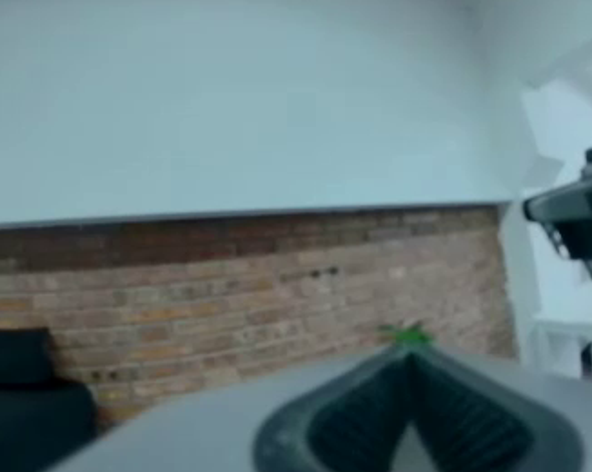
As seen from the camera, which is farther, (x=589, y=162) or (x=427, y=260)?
(x=427, y=260)

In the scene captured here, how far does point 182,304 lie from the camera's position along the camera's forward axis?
35.49 inches

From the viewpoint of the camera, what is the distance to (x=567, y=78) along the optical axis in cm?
162.5

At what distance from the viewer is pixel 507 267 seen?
1.205m

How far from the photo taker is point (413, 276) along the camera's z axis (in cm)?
108.4

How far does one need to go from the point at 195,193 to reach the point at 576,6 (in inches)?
74.54

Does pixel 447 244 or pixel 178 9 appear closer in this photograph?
pixel 178 9

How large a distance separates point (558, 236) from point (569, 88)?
127.35 inches

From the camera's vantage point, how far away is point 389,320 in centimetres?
103.7

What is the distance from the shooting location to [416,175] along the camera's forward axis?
0.985 metres

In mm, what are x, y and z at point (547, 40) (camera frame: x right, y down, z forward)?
(1217, -1053, 798)

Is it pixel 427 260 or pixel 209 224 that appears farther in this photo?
pixel 427 260

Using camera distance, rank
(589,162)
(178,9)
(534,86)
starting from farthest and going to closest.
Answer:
(534,86), (178,9), (589,162)

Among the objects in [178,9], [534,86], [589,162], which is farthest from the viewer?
[534,86]

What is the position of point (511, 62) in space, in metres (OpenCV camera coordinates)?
(1.149, -1.019, 1.040)

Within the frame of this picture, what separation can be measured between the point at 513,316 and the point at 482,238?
51.7 cm

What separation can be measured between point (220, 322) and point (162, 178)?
462 mm

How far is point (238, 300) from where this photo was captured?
3.075 feet

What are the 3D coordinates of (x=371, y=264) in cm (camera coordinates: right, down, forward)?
(28.7, 11.5, 105.0)

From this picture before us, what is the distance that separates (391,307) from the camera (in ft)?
3.423

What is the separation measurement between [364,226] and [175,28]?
1007 millimetres

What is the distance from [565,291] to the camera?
105.6 centimetres

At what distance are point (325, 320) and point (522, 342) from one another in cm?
115.9
